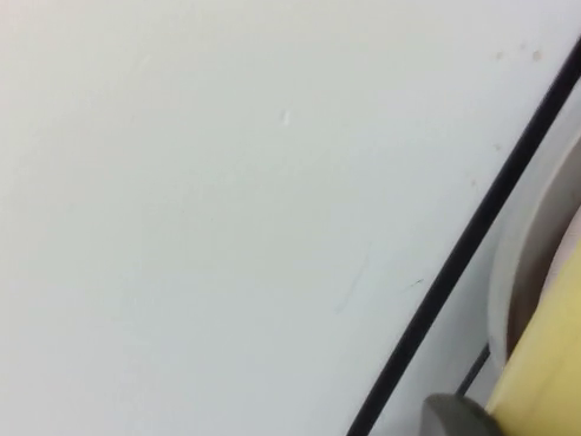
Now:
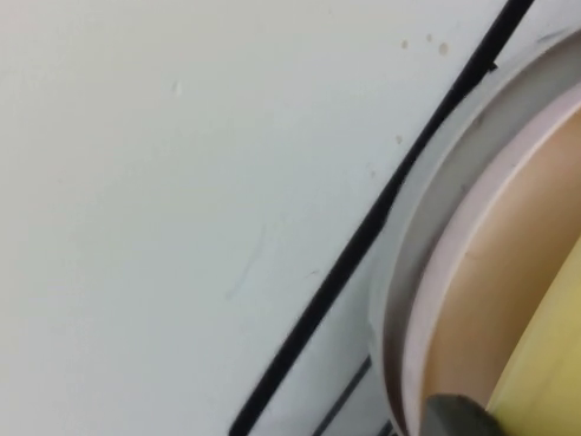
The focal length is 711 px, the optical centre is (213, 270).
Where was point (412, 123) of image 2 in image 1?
[511, 130]
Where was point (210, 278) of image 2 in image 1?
[322, 293]
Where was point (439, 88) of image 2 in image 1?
[536, 93]
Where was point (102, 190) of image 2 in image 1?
[220, 219]
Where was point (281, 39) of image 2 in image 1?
[380, 63]
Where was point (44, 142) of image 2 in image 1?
[168, 179]
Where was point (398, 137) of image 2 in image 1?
[497, 144]
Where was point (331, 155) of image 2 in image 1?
[432, 167]
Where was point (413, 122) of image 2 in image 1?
[512, 128]
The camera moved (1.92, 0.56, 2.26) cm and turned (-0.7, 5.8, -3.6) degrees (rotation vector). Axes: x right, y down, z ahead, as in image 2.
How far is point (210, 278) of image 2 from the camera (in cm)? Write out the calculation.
In image 1: (322, 293)
Lens distortion: small
Without the rotation = (322, 293) rotated by (0.7, -5.8, 3.6) degrees = (248, 289)
Shift in x = 248 − 210 = 38 px
Pixels from centre = 248 − 213 = 35 px
Depth = (focal length × move right − pixels from centre × move ahead) / shift = (711 × 1.92 − 35 × 2.26) / 38 = (1365.12 − 79.1) / 38 = 1286.02 / 38 = 33.8 cm
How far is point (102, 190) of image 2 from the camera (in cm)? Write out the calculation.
In image 1: (220, 219)
Lens distortion: small
Without the rotation = (220, 219) rotated by (0.7, -5.8, 3.6) degrees = (151, 208)
Shift in x = 151 − 102 = 49 px
Pixels from centre = 151 − 213 = -62 px
Depth = (focal length × move right − pixels from centre × move ahead) / shift = (711 × 1.92 − (-62) × 2.26) / 49 = (1365.12 − (-140.12)) / 49 = 1505.24 / 49 = 30.7 cm
